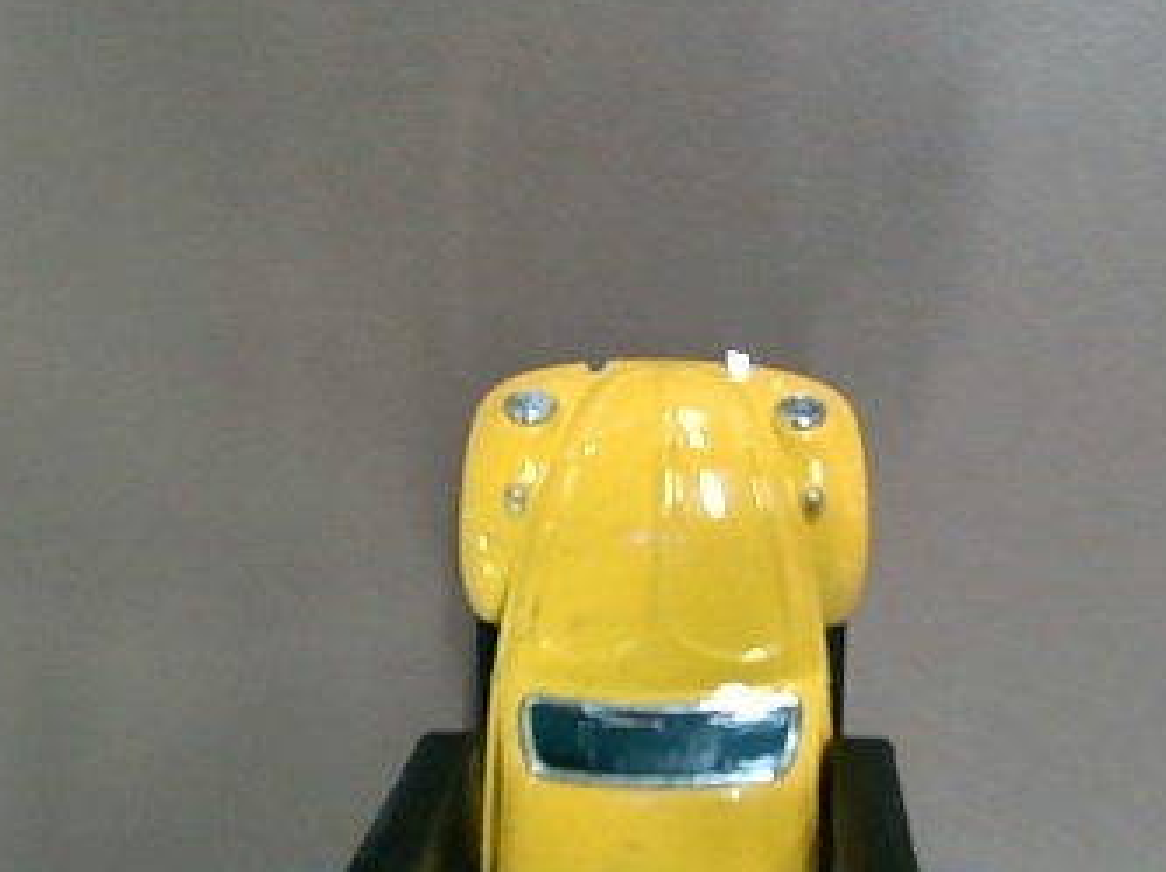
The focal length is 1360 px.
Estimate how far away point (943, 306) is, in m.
0.196
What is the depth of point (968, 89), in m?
0.194
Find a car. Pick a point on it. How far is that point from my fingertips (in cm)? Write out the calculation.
Where the fingertips would meet: at (661, 814), depth ≈ 16.4 cm
Car: at (656, 733), depth ≈ 13.7 cm
Ahead = object depth − fingertip depth = 13.7 − 16.4 = -2.7 cm
Right of the fingertips ≈ 0.1 cm
Down from the fingertips ≈ -1.8 cm
Total distance = √(ahead² + right² + down²) = √((-2.7)² + 0.1² + (-1.8)²) = 3.2 cm
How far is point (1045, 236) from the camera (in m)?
0.195
